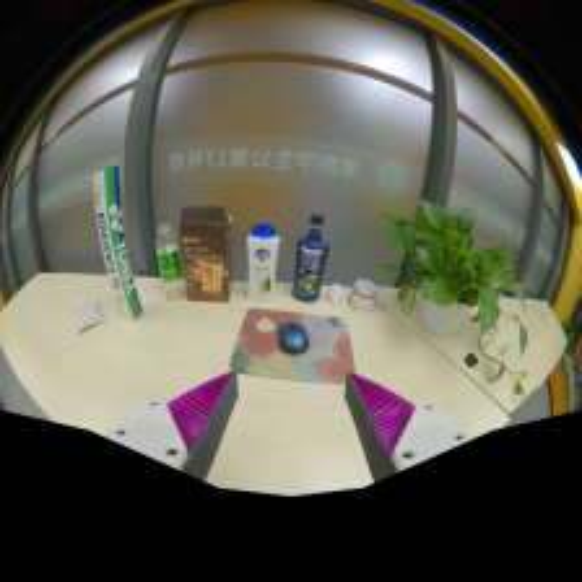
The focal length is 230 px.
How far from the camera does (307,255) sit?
55.6 cm

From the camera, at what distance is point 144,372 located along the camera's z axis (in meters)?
0.367

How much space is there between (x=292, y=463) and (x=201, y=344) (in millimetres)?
311

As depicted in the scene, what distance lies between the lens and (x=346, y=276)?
0.819 meters

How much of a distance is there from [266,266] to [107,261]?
0.396 m

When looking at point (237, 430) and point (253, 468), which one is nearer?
point (253, 468)

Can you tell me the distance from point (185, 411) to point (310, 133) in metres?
0.696

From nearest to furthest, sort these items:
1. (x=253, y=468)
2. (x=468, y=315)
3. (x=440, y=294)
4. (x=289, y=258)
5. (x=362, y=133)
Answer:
(x=253, y=468) → (x=440, y=294) → (x=468, y=315) → (x=362, y=133) → (x=289, y=258)

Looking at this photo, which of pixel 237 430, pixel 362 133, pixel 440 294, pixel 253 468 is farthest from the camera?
pixel 362 133

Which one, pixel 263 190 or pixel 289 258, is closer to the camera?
pixel 263 190

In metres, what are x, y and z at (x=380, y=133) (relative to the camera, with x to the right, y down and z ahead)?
(0.277, -0.485, 0.539)

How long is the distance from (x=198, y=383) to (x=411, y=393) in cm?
42.8

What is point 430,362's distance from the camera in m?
0.465

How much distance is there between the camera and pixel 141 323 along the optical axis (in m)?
0.481

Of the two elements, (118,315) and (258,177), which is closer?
(118,315)

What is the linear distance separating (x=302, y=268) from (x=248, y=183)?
1.033 feet

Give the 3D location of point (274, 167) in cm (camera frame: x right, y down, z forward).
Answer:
(-5.1, -36.2, 60.2)

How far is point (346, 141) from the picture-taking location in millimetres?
560

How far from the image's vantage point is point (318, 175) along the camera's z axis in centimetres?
62.1

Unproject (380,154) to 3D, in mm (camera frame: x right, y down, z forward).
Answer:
(279, -424, 579)

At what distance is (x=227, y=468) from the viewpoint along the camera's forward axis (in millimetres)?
249

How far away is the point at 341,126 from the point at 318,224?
340 mm

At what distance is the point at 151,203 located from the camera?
62.4 cm
